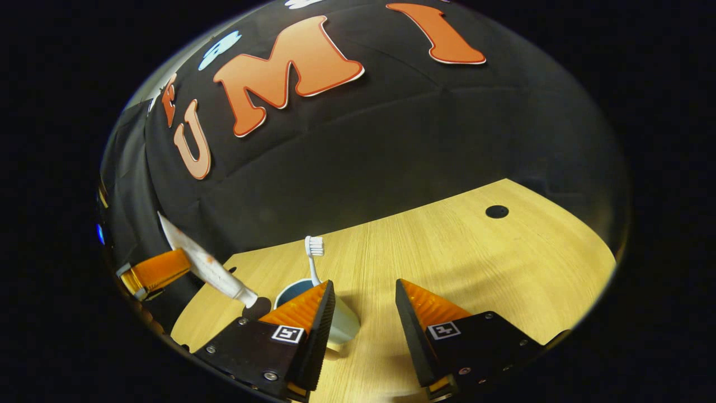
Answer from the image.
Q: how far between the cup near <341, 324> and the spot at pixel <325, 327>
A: 124 mm
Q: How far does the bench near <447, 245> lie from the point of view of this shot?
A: 312 mm
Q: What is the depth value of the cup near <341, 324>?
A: 182 mm
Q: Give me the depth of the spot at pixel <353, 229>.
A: 528 mm
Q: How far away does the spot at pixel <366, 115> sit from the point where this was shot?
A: 352 mm
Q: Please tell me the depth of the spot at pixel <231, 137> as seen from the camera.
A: 388 mm
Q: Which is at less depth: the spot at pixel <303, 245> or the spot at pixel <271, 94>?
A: the spot at pixel <271, 94>
